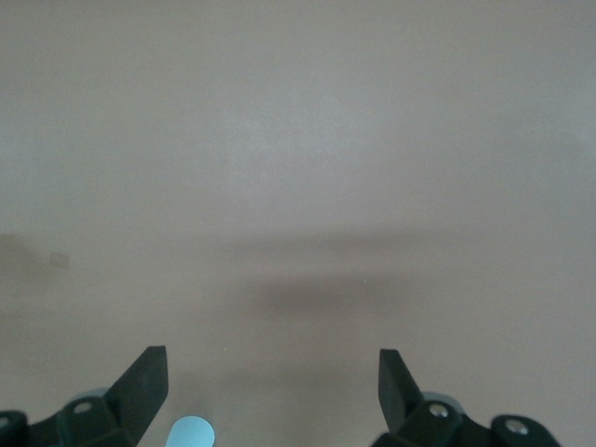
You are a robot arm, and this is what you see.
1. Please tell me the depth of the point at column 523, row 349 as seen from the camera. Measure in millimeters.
588 millimeters
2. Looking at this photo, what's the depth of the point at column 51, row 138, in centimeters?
55.2 centimeters
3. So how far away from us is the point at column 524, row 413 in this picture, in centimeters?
60.1 centimeters
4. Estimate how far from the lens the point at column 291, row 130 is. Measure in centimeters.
54.8 centimeters
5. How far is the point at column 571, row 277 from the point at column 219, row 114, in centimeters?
61.3 centimeters
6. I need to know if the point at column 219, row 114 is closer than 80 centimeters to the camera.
yep
